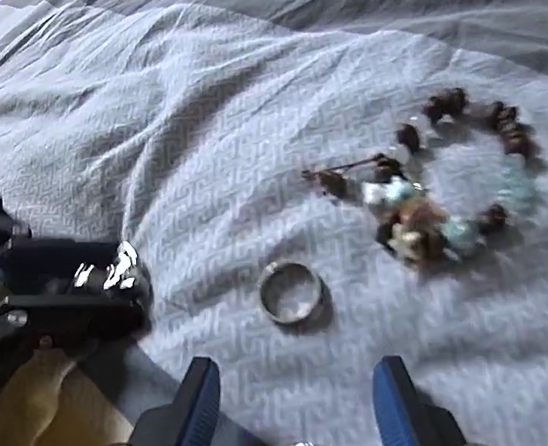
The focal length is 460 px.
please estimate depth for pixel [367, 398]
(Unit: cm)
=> 11.7 cm.
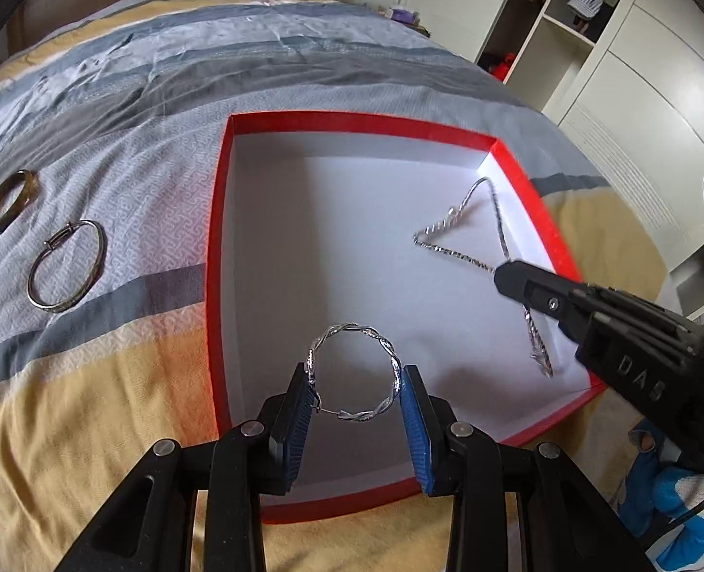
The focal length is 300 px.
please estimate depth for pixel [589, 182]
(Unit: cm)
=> 31.7 cm.
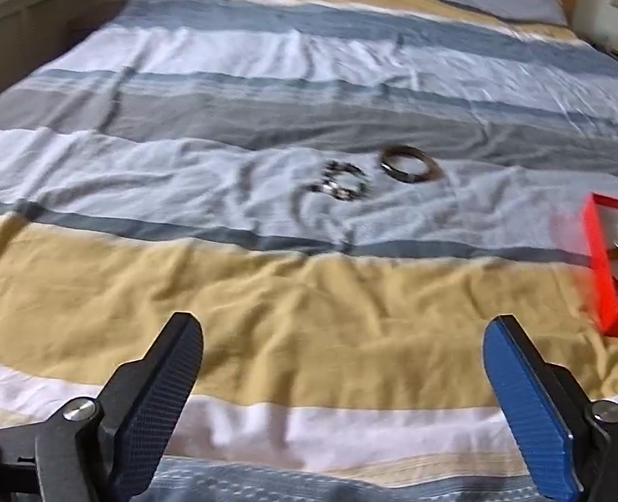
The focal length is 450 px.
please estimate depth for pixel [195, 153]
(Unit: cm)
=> 57.7 cm.
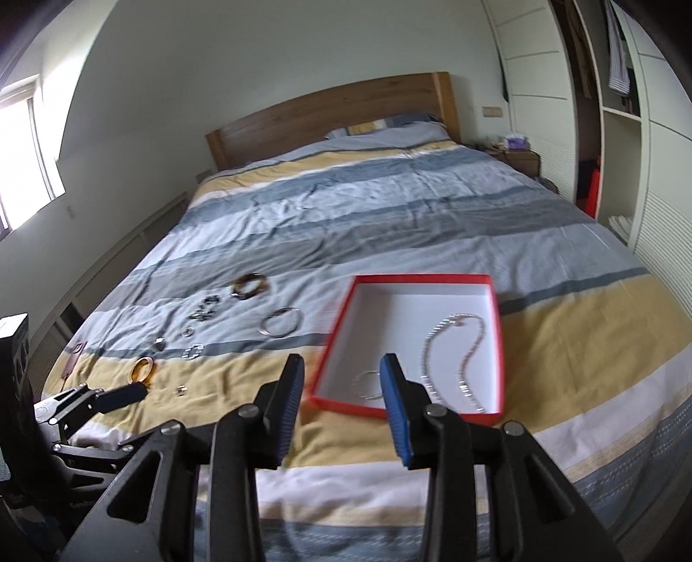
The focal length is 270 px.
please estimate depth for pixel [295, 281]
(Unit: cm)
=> 51.5 cm.
